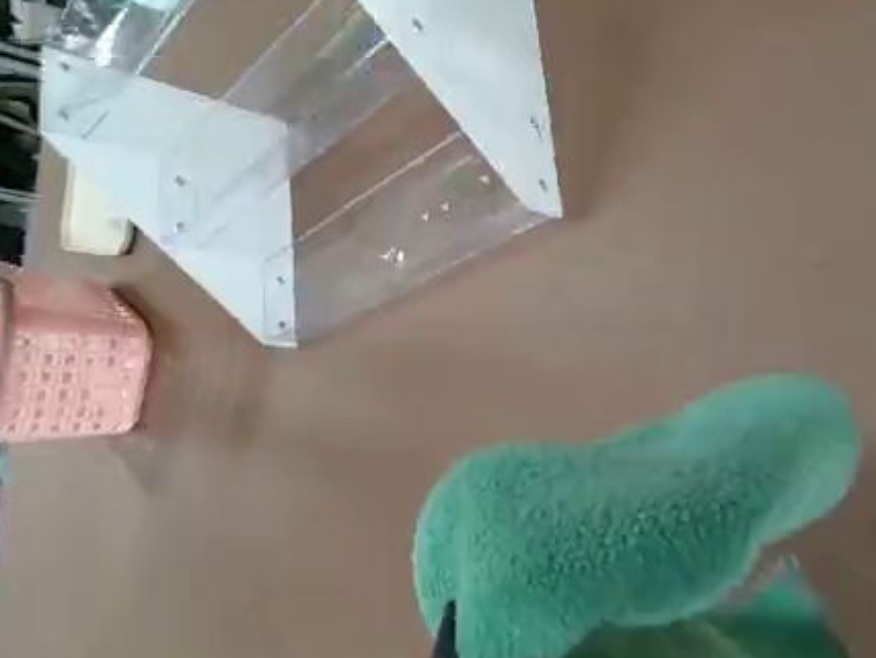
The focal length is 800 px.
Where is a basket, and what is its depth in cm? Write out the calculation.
Position in the image: (60, 375)
Edge pixels: (34, 439), (56, 280)
Span in pixels = sqrt((56 - 34)^2 + (439 - 280)^2) = 161 px
Physical span ≈ 20.2 cm
Distance = focal length * physical span / span in pixels = 800 * 20.2 / 161 = 100.4 cm
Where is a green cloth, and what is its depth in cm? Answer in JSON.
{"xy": [591, 560], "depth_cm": 12.9}
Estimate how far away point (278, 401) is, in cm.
76.6
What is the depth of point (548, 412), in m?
0.522
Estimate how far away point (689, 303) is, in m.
0.451
